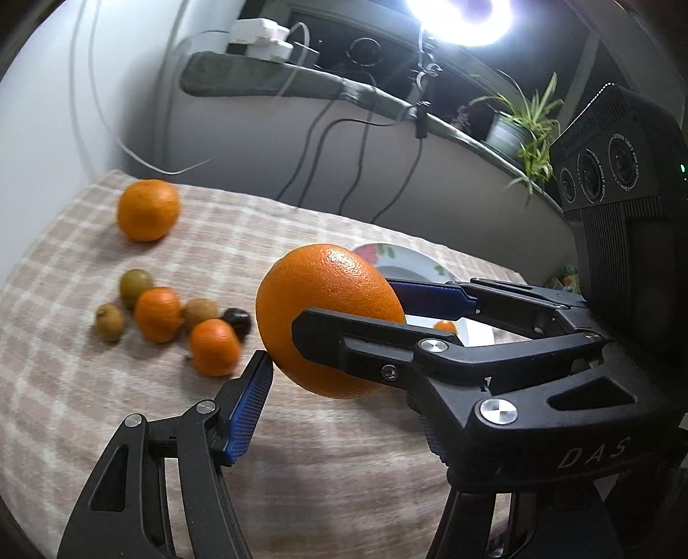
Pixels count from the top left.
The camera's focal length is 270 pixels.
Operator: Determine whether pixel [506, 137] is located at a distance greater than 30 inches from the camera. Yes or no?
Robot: No
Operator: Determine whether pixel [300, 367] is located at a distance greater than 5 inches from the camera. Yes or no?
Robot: No
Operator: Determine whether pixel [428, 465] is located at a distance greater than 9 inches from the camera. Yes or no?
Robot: No
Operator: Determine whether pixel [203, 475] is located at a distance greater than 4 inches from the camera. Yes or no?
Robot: No
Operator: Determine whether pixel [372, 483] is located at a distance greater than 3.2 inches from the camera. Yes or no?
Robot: Yes
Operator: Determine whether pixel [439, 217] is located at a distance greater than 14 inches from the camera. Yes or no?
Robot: Yes
